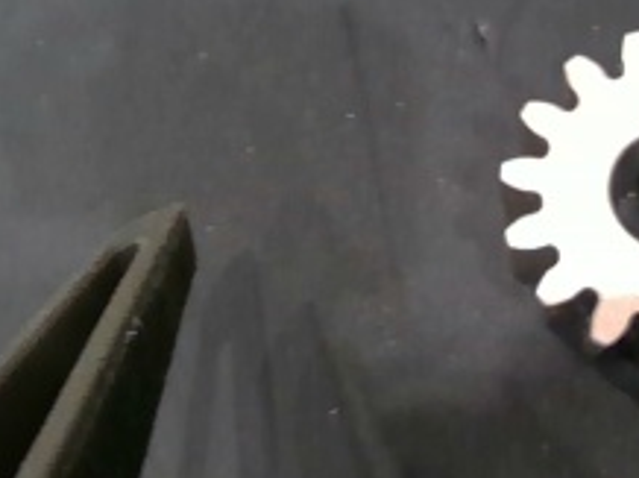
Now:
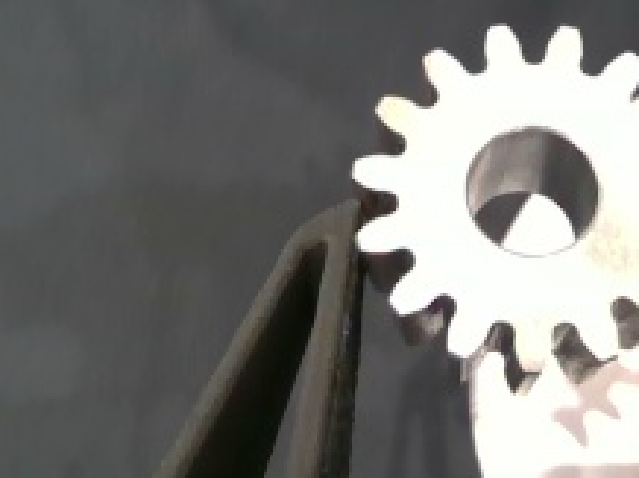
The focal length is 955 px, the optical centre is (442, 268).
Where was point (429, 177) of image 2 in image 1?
moved
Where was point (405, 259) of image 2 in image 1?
on the gripper
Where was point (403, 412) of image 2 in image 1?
out of view
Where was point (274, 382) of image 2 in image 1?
on the gripper
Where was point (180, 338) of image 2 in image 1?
out of view
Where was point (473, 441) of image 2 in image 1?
out of view
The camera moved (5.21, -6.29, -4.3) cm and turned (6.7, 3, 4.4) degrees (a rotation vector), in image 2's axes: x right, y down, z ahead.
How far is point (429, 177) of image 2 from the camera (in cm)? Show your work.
Match in image 1: it moved, so can't triangulate
Depth by eye: about 10.7 cm
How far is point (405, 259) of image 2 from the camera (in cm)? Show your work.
Match in image 1: it moves with the camera, so can't triangulate
Depth by eye: about 10.7 cm
